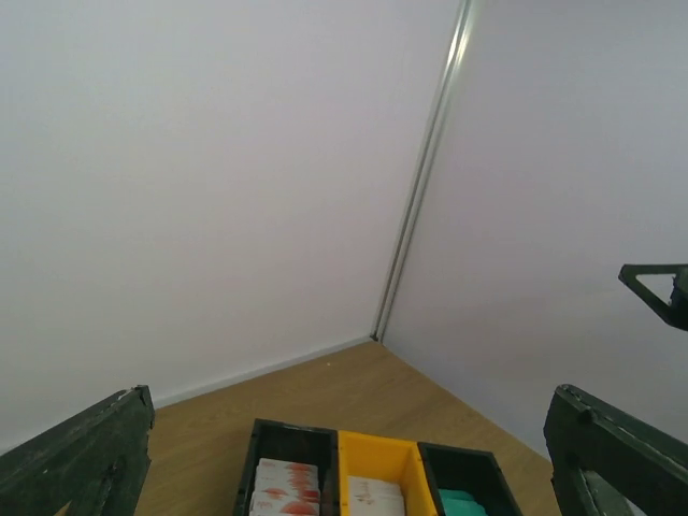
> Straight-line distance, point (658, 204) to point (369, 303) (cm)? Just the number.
60.2
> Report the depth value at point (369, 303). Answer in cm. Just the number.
103.0
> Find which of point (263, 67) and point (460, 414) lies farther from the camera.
point (460, 414)
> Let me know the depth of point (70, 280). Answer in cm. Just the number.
53.3
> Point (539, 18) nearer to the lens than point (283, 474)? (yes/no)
no
